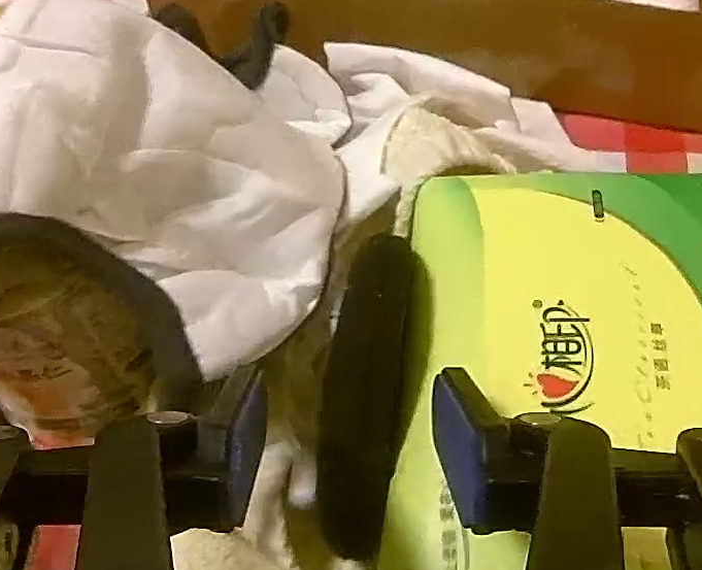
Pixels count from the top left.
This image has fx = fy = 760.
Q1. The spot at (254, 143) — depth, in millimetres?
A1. 205 mm

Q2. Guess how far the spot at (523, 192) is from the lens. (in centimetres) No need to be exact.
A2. 21 cm

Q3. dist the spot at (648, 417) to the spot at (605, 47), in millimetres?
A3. 187 mm

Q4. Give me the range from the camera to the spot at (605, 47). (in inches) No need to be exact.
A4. 12 in

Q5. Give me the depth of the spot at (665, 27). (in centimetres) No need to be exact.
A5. 28 cm

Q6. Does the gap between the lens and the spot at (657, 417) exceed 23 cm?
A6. Nope

